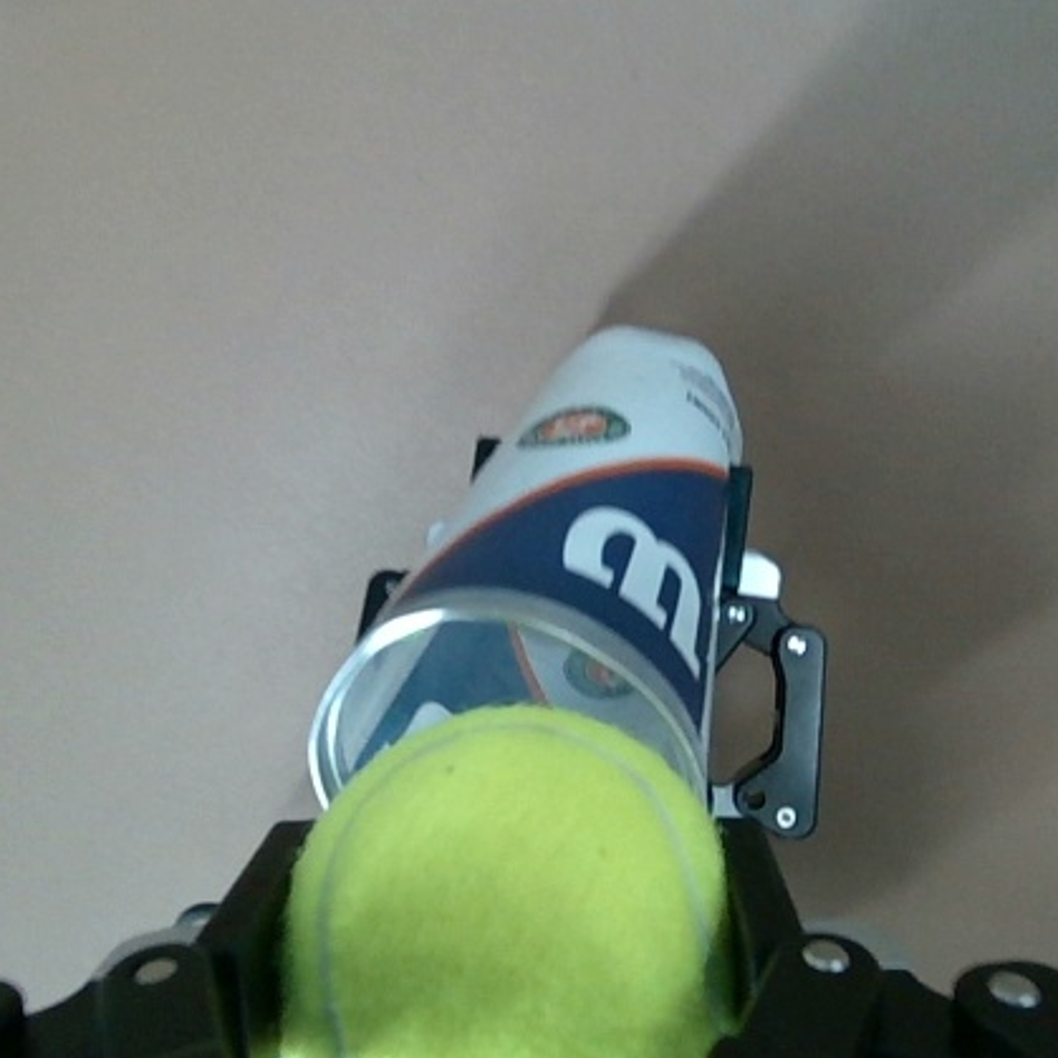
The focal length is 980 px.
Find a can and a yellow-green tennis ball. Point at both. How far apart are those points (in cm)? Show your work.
Can: at (566, 587), depth ≈ 16.9 cm
Yellow-green tennis ball: at (506, 920), depth ≈ 11.5 cm
Gap across the image ≈ 3.5 cm
Depth gap = 16.9 - 11.5 = 5.4 cm
Total distance = sqrt(gap across the image^2 + depth gap^2) = sqrt(3.5^2 + 5.4^2) = 6.4 cm
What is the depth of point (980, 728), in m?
0.403
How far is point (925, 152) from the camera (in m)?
0.314
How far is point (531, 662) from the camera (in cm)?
16.5
